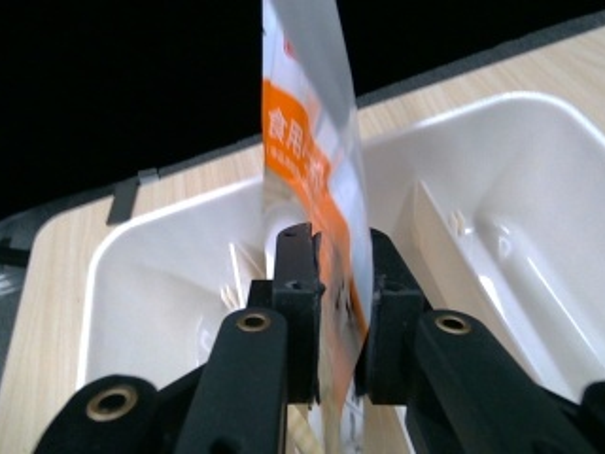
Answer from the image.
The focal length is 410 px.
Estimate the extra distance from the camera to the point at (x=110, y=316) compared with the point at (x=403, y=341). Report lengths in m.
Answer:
Approximately 0.115 m.
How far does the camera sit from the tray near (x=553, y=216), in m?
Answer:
Approximately 0.215 m.
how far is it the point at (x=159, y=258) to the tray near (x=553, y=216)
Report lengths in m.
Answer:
Approximately 0.209 m.
